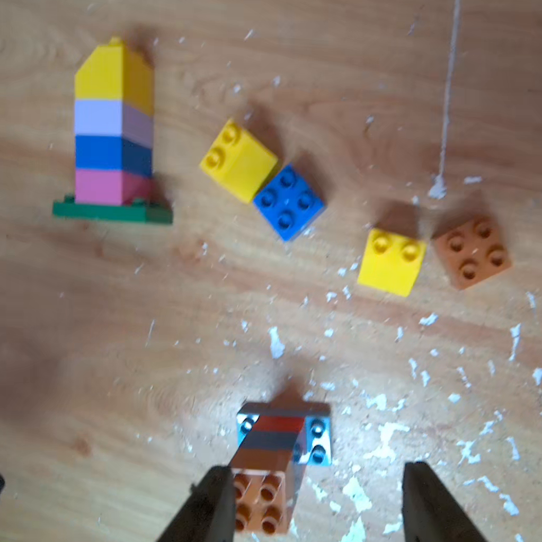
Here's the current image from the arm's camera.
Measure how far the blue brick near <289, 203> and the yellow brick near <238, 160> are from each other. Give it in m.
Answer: 0.037 m.
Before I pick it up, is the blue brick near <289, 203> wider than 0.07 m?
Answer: No.
